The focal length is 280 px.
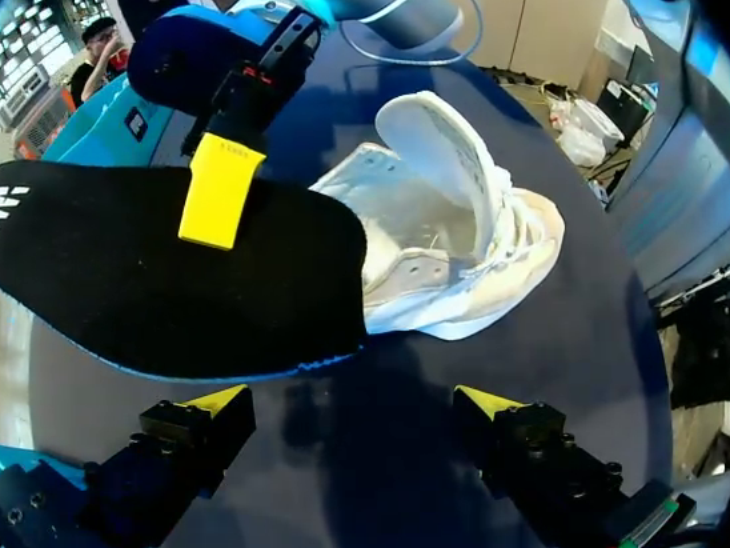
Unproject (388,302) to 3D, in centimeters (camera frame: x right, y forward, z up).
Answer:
(1.2, 14.0, -1.4)

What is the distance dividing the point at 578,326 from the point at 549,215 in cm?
11.6

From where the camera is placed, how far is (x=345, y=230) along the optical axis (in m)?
0.13

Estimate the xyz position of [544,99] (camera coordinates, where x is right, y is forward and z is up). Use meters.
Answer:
(1.536, 1.692, 1.492)

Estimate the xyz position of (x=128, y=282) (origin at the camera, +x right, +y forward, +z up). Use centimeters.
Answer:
(-7.1, 6.3, -0.2)

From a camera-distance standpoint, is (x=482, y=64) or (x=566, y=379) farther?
(x=482, y=64)

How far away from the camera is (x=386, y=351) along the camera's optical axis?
0.22 meters

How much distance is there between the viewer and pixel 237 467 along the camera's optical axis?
0.17 meters

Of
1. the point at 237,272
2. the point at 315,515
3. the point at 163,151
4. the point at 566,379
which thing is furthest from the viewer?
the point at 163,151

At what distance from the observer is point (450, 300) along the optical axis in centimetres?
17.4

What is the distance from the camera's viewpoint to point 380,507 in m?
0.16

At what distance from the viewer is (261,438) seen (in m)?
0.19

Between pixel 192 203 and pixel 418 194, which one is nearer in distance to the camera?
pixel 192 203

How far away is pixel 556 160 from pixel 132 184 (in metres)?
0.44

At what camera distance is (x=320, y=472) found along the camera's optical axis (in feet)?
0.57

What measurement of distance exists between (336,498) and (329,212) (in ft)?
0.67

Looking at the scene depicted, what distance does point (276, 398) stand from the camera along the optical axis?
20.2cm

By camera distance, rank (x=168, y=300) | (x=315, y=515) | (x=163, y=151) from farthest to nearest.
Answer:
(x=163, y=151) > (x=315, y=515) > (x=168, y=300)

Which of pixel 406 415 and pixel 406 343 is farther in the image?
pixel 406 343

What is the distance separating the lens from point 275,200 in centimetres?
11.5

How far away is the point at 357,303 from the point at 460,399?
61 mm

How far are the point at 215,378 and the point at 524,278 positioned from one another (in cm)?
19.9

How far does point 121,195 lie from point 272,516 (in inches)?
9.51
